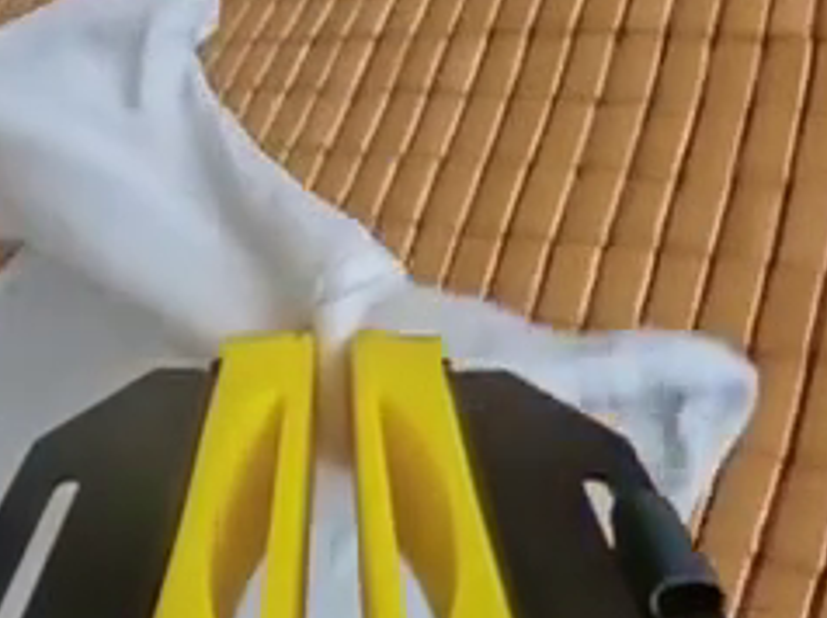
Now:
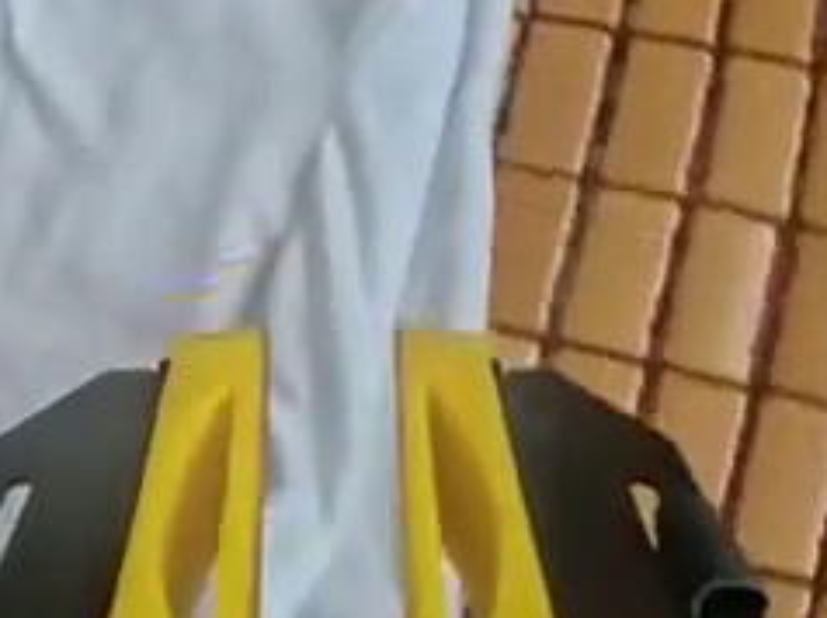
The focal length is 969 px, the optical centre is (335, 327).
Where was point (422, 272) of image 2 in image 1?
out of view
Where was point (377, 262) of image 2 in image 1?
out of view
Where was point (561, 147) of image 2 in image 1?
out of view
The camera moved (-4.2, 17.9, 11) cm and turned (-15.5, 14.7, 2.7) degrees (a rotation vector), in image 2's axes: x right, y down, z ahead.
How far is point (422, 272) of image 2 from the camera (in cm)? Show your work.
Same point in image 1: out of view, so can't triangulate
Depth by eye ≈ 23.9 cm
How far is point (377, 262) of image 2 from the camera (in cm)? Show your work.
Same point in image 1: out of view, so can't triangulate
Depth by eye ≈ 23.8 cm
